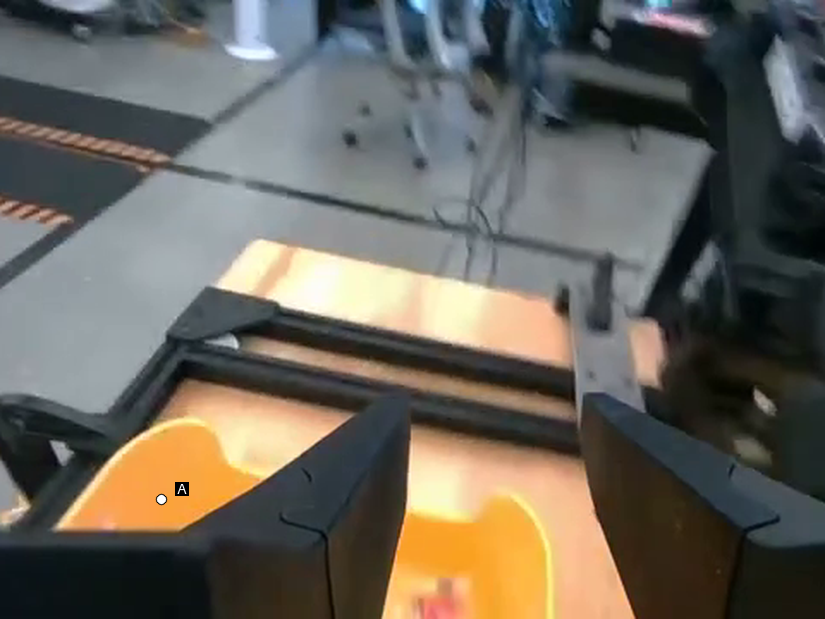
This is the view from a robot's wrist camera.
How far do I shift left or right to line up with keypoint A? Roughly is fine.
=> left 15cm
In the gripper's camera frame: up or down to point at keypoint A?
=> down
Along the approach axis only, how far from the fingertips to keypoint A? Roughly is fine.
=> 12cm
